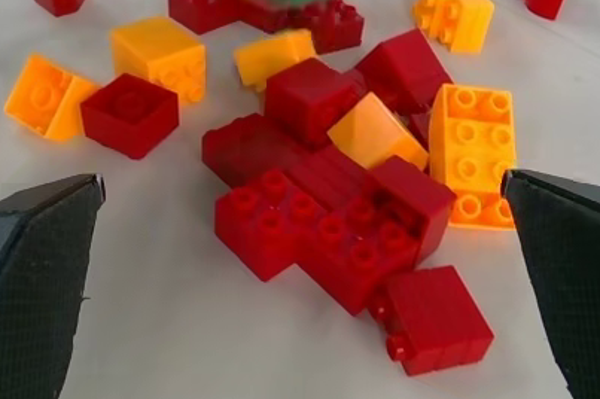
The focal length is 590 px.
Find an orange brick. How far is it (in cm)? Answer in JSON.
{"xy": [46, 96], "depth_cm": 26.6}
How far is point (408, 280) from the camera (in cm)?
20.7
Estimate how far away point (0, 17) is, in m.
0.35
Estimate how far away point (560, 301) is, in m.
0.08
